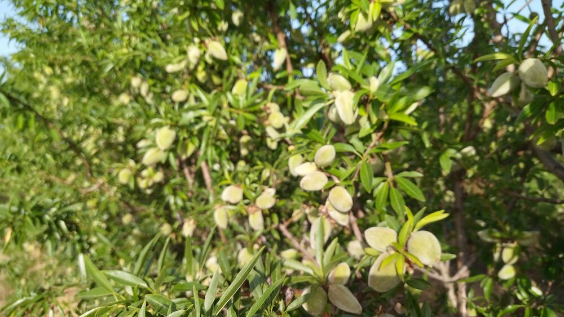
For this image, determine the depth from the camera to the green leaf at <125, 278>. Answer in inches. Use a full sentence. From the lens, the green leaf at <125, 278> is about 12.9 inches away.
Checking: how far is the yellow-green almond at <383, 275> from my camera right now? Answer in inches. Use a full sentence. Judging by eye, the yellow-green almond at <383, 275> is 14.0 inches from the camera.
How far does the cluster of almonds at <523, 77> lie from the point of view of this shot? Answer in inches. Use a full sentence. The depth of the cluster of almonds at <523, 77> is 15.3 inches.
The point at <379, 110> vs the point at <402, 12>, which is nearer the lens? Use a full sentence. Comparing the point at <379, 110> and the point at <402, 12>, the smaller distance from the camera belongs to the point at <379, 110>.
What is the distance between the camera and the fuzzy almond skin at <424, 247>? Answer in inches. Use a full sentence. The fuzzy almond skin at <424, 247> appears at a camera distance of 14.1 inches.
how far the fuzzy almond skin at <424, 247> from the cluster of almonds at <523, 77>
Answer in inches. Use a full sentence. In the real scene, the fuzzy almond skin at <424, 247> and the cluster of almonds at <523, 77> are separated by 7.6 inches, point to point.
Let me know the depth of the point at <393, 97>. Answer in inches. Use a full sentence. Relative to the camera, the point at <393, 97> sits at a depth of 15.2 inches.
